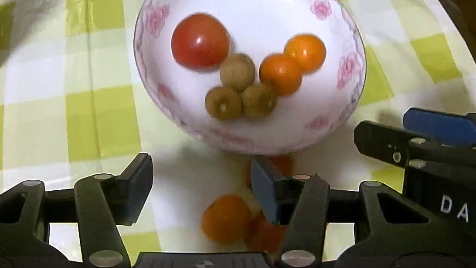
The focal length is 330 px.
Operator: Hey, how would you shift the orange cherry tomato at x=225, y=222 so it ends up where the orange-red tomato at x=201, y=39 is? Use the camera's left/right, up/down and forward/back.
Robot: 2 centimeters left, then 12 centimeters up, then 4 centimeters forward
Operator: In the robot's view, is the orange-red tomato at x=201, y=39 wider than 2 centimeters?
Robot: Yes
